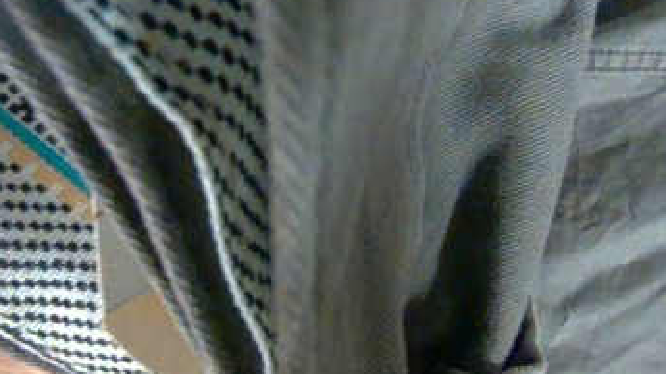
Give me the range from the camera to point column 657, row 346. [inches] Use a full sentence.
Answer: In this image, the depth of point column 657, row 346 is roughly 10.3 in.
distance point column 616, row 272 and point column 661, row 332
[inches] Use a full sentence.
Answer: Point column 661, row 332 lies at a distance from point column 616, row 272 of about 1.3 in.
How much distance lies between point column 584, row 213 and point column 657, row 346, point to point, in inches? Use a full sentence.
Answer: The distance from point column 584, row 213 to point column 657, row 346 is 2.7 in.
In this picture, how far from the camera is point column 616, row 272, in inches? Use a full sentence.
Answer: The camera depth at point column 616, row 272 is 10.2 in.
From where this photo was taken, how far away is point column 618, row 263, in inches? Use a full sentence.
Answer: The distance from the camera to point column 618, row 263 is 10.2 in.
